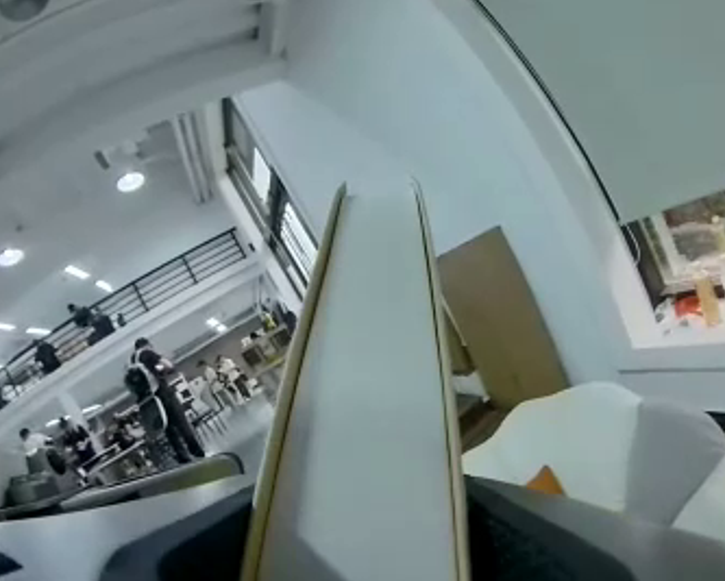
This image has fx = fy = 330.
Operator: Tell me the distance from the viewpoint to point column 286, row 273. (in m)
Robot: Roughly 5.403 m.
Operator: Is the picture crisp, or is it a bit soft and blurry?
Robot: A bit soft and blurry
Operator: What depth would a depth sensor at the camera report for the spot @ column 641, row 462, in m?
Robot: Roughly 0.606 m.
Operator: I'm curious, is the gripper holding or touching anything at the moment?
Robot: A long, flat, pale piece with raised edges runs up the middle of the view, but it isn't clear whether the gripper is holding it or it's part of the device.
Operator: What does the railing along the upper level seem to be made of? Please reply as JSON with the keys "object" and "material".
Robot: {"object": "upper-level railing", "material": "metal"}
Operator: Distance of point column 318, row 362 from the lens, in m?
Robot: Roughly 0.102 m.
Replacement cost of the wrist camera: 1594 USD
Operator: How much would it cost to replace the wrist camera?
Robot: Replacing the wrist camera would cost 1594 USD.
